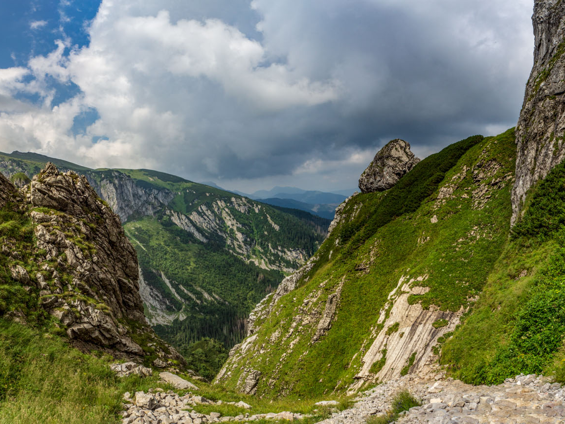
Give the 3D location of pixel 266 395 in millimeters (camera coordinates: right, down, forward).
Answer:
(-2592, 24063, 40329)

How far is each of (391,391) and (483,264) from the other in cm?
1662

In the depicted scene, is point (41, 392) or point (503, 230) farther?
point (503, 230)

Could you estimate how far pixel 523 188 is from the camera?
33.1 m

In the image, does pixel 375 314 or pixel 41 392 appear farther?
pixel 375 314

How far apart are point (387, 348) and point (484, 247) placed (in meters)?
13.7

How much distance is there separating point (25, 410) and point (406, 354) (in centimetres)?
2716

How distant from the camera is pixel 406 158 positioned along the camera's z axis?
245 ft

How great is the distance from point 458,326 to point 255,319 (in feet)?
182

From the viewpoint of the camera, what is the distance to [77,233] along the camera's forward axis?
26826mm

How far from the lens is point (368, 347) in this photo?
33.3 meters

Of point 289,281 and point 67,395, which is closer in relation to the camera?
point 67,395

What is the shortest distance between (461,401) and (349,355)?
2513 cm

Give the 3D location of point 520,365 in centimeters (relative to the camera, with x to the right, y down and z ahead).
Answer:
(999, 667, 1494)

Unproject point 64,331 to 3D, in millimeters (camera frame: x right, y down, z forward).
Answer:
(-14569, 7900, 18361)

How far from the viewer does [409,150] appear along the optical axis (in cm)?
7616

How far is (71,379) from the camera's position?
540 inches

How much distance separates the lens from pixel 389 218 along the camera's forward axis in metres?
56.9

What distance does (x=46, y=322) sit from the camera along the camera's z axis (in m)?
18.2

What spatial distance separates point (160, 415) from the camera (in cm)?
1261

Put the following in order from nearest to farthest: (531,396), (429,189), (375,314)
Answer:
1. (531,396)
2. (375,314)
3. (429,189)

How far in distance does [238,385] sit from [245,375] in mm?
2160

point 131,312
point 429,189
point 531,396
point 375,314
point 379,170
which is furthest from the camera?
point 379,170
